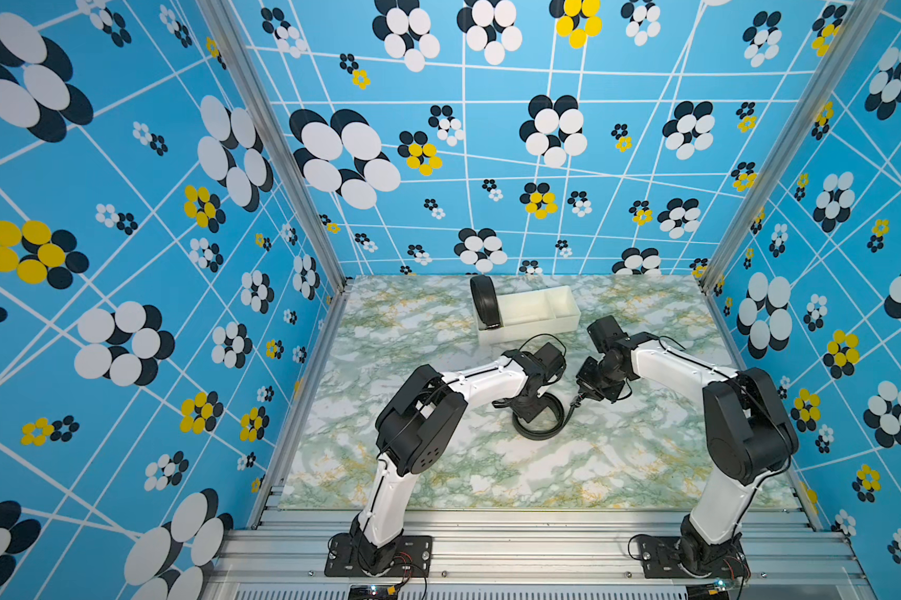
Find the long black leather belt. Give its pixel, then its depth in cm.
(487, 311), 97.5 cm
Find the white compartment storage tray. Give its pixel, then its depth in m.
(542, 313), 1.135 m
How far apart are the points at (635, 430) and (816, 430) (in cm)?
37.9
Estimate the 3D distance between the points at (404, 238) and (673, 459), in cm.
92.0
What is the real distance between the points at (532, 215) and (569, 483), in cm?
70.1
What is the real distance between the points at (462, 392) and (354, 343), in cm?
64.2
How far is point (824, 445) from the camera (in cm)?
82.5
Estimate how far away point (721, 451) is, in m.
0.52
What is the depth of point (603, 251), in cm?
118.5
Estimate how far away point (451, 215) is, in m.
1.09
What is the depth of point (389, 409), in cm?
54.9
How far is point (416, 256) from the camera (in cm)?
120.4
